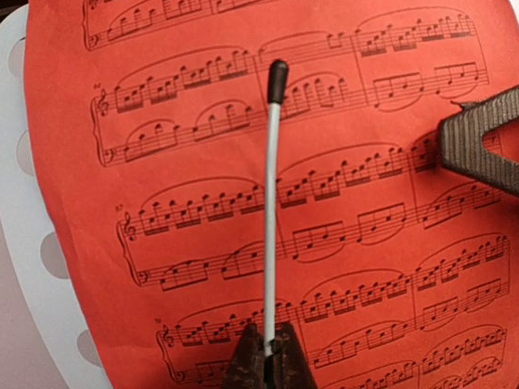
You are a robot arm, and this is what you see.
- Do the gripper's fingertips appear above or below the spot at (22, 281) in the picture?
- below
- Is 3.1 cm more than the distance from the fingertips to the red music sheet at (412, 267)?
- no
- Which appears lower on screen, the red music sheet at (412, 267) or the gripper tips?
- the gripper tips
